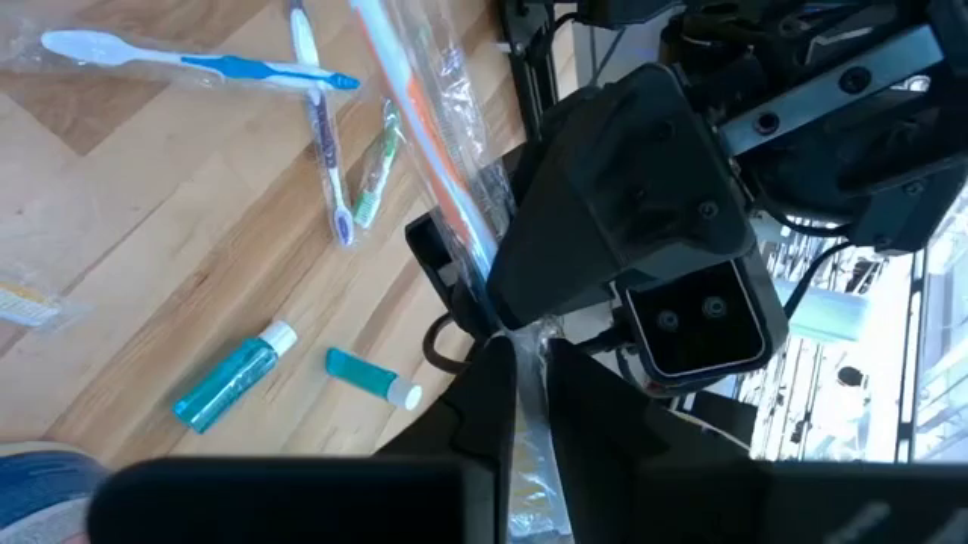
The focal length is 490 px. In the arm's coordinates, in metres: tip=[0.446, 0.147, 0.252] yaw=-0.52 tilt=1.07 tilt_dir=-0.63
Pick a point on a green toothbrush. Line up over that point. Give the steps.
Green toothbrush: at (368, 204)
Spot straight below the gripper: (2, 192)
Offset right in the image ≈ 0.224 m
Offset up in the image ≈ -0.067 m
Image right, in the arm's axes = (cos(yaw), sin(yaw)) = (cos(-0.52), sin(-0.52)) = (0.868, -0.497)
Image up, in the arm's axes = (-sin(yaw), cos(yaw)) = (0.497, 0.868)
Move = offset right × image right + offset up × image up = 0.224 × (0.868, -0.497) + (-0.067) × (0.497, 0.868) = (0.161, -0.169) m
Goal = tip + move = (0.446, 0.147) + (0.161, -0.169) = (0.607, -0.022) m
Length of the move = √(0.161² + (-0.169)²) = 0.233 m
Lined up before moving (within 0.02 m)? 0.233 ≥ 0.02, so no
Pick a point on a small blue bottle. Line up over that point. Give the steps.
Small blue bottle: at (239, 370)
Spot straight below the gripper: (2, 192)
Offset right in the image ≈ 0.076 m
Offset up in the image ≈ -0.145 m
Image right, in the arm's axes = (cos(yaw), sin(yaw)) = (cos(-0.52), sin(-0.52)) = (0.868, -0.497)
Image up, in the arm's axes = (-sin(yaw), cos(yaw)) = (0.497, 0.868)
Move = offset right × image right + offset up × image up = 0.076 × (0.868, -0.497) + (-0.145) × (0.497, 0.868) = (-0.006, -0.164) m
Goal = tip + move = (0.446, 0.147) + (-0.006, -0.164) = (0.440, -0.017) m
Length of the move = √((-0.006)² + (-0.164)²) = 0.164 m
Lined up before moving (within 0.02 m)? 0.164 ≥ 0.02, so no
